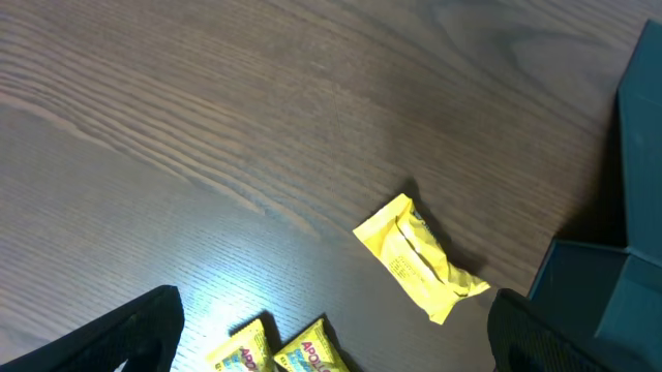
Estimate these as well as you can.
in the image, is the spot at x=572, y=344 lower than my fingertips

yes

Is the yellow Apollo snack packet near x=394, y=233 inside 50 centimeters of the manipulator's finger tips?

yes

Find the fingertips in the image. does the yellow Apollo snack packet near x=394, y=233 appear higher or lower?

higher

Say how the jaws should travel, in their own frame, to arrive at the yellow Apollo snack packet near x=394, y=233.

5.3 centimeters right, 9.1 centimeters down and 17.1 centimeters forward

